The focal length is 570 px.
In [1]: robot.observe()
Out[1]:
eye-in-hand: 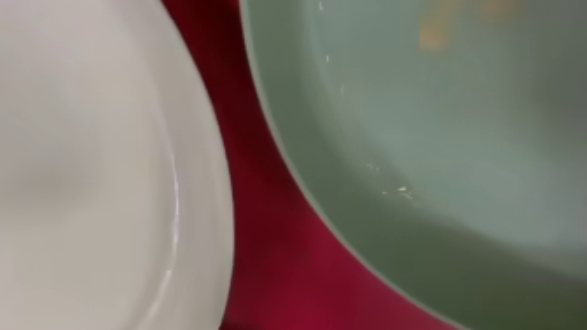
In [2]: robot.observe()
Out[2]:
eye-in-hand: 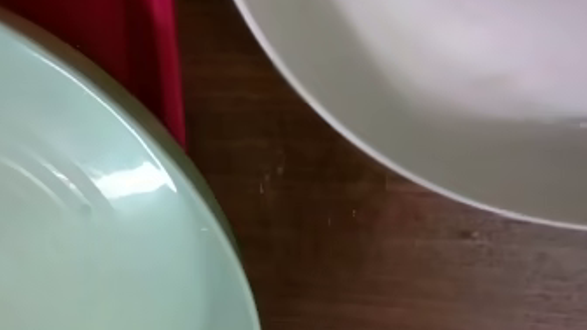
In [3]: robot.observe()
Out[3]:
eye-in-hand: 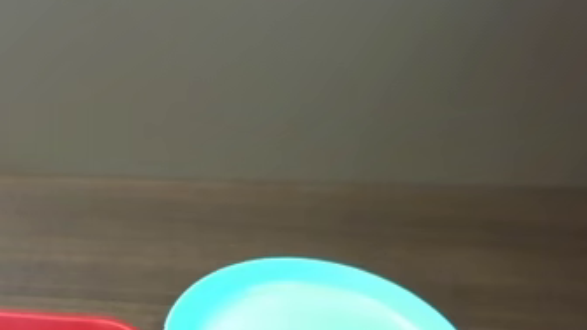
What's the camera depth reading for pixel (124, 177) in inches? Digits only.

24.6

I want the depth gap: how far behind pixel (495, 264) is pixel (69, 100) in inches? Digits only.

3.3

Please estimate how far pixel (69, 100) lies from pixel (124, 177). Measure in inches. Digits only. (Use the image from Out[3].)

4.2

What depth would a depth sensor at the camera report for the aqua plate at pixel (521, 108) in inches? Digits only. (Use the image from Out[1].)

5.5

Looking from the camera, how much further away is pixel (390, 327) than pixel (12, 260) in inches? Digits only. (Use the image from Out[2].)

1.0

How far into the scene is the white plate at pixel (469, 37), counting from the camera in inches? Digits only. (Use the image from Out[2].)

5.3

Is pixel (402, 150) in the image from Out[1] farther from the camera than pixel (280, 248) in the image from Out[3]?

Nope.

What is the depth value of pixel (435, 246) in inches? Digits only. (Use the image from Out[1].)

5.8

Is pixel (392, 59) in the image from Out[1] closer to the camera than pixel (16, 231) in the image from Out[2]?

Yep.

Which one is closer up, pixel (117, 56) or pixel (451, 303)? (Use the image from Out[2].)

pixel (117, 56)

